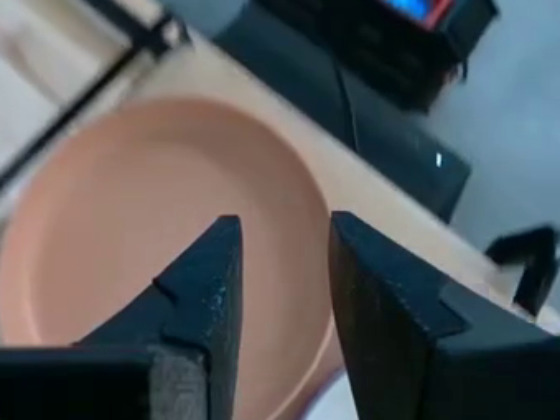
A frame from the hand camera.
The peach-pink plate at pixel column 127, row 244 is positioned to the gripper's left.
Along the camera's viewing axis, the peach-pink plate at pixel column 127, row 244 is 0.319 metres out.
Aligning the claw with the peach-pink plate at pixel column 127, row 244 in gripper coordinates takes 0.076 metres to the left and 0.111 metres down.
